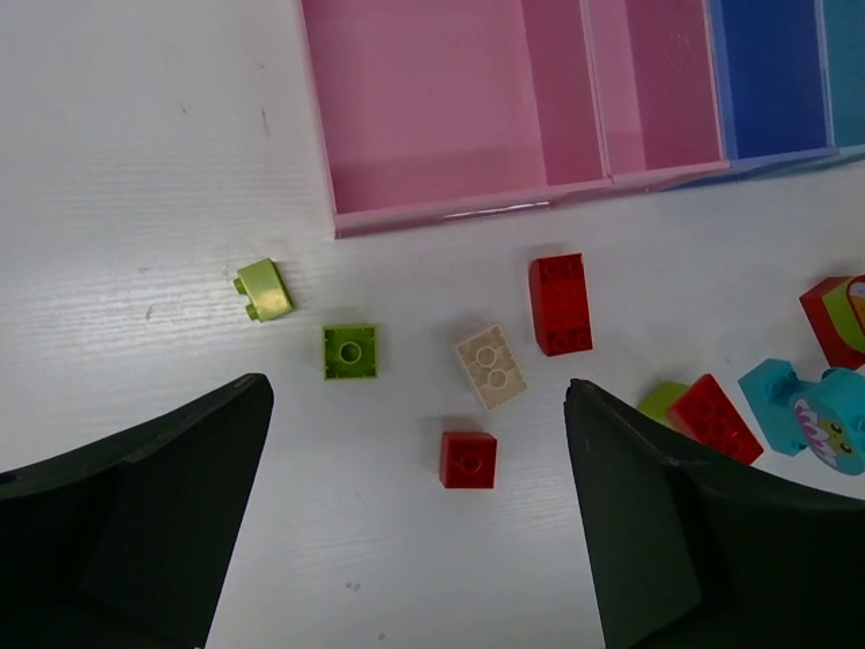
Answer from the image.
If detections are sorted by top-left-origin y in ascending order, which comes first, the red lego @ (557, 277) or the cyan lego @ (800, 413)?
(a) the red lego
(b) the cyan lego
(a) the red lego
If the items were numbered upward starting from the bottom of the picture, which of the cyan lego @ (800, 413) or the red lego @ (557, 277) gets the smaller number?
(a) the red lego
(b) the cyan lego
(b) the cyan lego
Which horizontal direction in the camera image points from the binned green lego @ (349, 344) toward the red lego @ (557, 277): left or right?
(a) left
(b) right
(b) right
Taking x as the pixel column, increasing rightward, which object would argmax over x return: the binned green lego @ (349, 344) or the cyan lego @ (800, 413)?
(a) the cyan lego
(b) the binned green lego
(a) the cyan lego
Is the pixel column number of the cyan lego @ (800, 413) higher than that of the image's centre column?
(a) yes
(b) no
(a) yes
